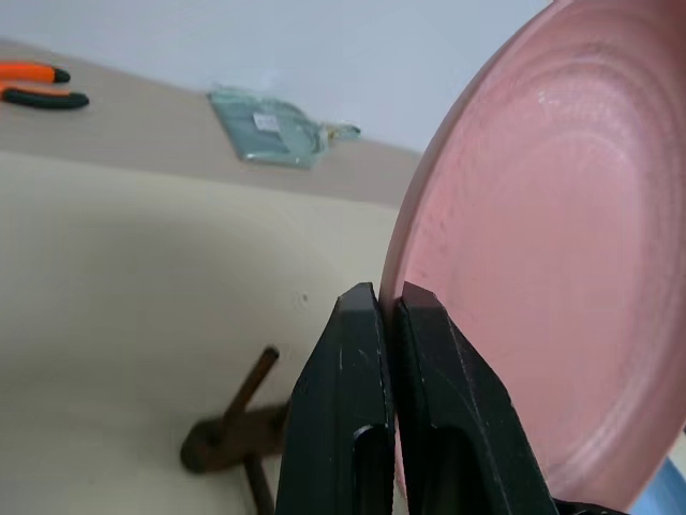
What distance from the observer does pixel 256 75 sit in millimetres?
565

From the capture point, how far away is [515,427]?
0.062m

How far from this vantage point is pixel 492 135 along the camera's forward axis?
0.125m

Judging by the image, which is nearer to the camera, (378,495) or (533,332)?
(378,495)

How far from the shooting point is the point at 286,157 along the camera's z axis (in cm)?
51.8

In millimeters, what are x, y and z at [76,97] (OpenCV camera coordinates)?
(-252, -154, 394)

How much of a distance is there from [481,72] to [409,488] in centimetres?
8.8

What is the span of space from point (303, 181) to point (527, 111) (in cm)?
40.7

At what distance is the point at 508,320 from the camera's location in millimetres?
142

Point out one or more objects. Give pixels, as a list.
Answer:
- clear bag (268, 127)

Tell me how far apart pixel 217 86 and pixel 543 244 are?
1.700ft

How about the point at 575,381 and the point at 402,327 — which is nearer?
the point at 402,327

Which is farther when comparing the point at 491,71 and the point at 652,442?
the point at 652,442

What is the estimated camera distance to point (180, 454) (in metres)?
0.222

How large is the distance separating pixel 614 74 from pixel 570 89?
0.021m

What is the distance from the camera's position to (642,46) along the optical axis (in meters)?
0.141

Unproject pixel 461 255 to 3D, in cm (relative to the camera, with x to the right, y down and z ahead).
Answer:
(3.5, -0.1, 12.6)

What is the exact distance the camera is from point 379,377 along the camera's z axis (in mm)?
66
